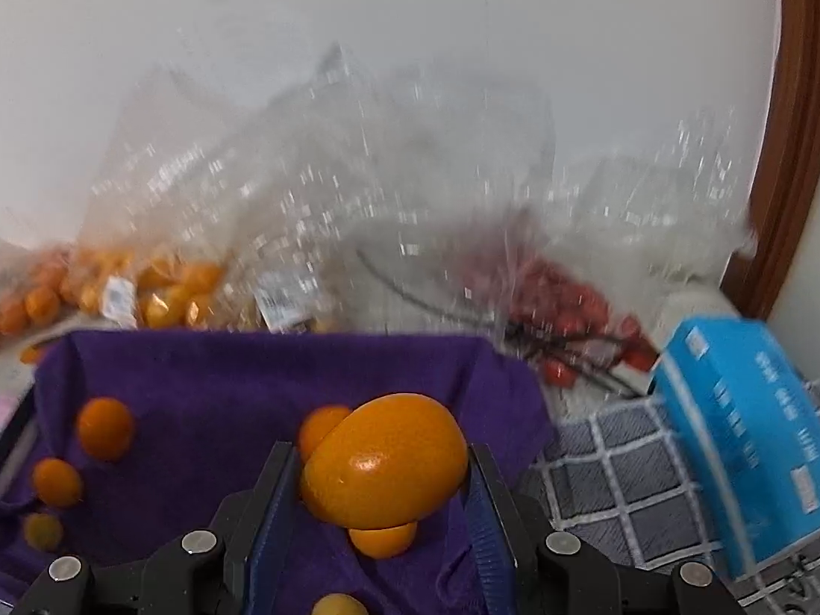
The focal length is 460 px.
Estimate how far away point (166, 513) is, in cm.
23.1
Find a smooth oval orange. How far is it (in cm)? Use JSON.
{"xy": [391, 462], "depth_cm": 10.0}
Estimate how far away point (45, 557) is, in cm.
19.8
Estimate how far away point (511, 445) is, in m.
0.228
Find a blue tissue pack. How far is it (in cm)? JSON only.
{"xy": [759, 451], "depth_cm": 17.1}
